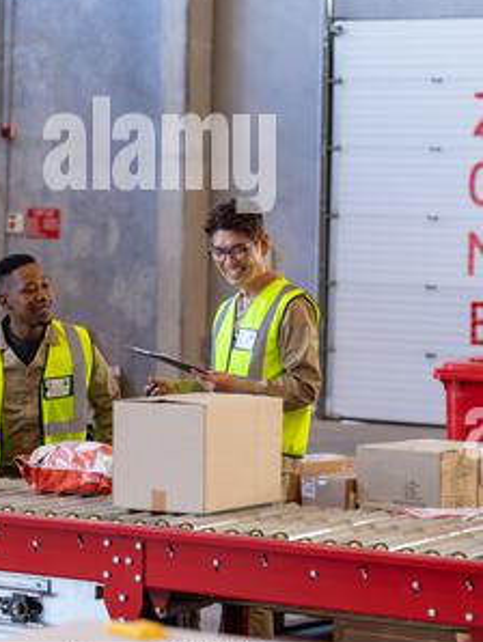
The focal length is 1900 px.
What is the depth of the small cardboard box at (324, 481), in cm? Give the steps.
Edge pixels: (282, 481), (356, 481)
Actual size ~ 23.9 cm
Size in pixels = 356 - 282 = 74 px
Depth = focal length * actual size / size in pixels = 1900 * 23.9 / 74 = 613.6 cm
